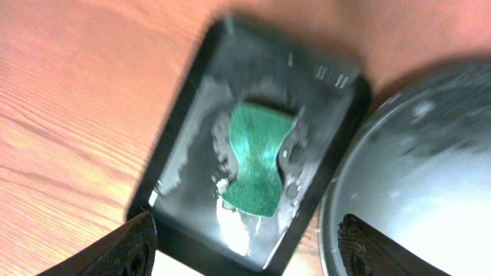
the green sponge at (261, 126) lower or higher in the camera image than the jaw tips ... higher
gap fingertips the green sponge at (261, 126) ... 177mm
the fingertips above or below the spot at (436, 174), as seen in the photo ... below
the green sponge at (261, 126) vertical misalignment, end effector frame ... down by 34mm
